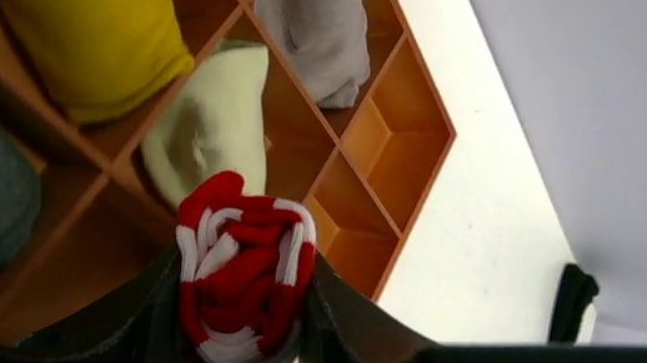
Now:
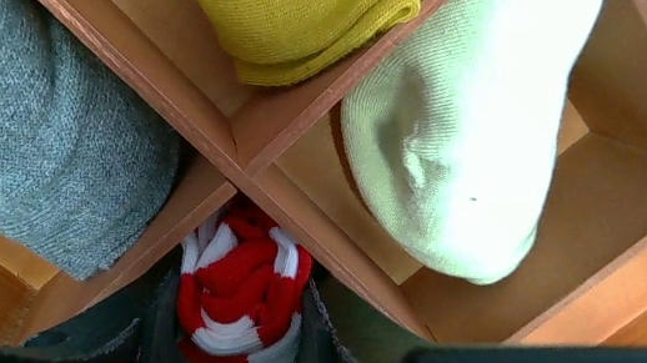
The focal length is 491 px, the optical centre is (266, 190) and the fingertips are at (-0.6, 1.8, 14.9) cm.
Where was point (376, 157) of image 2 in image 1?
[170, 165]
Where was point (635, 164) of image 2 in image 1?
[299, 150]
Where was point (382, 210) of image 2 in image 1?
[177, 201]
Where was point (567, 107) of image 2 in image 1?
[264, 120]
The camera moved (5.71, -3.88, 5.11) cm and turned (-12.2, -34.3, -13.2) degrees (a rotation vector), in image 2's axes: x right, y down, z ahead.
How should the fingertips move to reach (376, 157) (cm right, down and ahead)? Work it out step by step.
Match in image 1: (170, 165)
Lens distortion: small
Without the rotation = (170, 165) rotated by (12.2, 34.3, 13.2) degrees = (501, 62)
Parallax in x = 501 - 376 = 125 px
Pixels from centre = 501 - 266 = 235 px
Depth = (focal length * move right - pixels from centre * move ahead) / parallax = (491 * 5.71 - 235 * 5.11) / 125 = (2803.61 - 1200.85) / 125 = 1602.76 / 125 = 12.8 cm
Right of the camera = (x - centre x) * depth / focal length = (376 - 266) * 12.8 / 491 = 2.9 cm
Down from the camera = (y - centre y) * depth / focal length = (157 - 190) * 12.8 / 491 = -0.9 cm
Offset = (right, down, depth) - fingertips = (2.9, -0.9, 12.8) - (-0.6, 1.8, 14.9) = (3.5, -2.7, -2.1) cm
Between the fingers? no
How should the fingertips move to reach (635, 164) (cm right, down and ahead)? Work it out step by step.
Match in image 1: (299, 150)
Lens distortion: small
Without the rotation = (299, 150) rotated by (12.2, 34.3, 13.2) degrees = (688, 65)
Parallax in y = 65 - 164 = -99 px
Pixels from centre = 65 - 190 = -125 px
Depth = (focal length * move down - pixels from centre * move ahead) / parallax = (491 * (-3.88) - (-125) * 5.11) / (-99) = (-1905.08 - (-638.75)) / (-99) = -1266.33 / (-99) = 12.8 cm
Right of the camera: about 9.8 cm
Down from the camera: about -0.7 cm
Offset = (right, down, depth) - fingertips = (9.8, -0.7, 12.8) - (-0.6, 1.8, 14.9) = (10.4, -2.5, -2.1) cm
Between the fingers? no
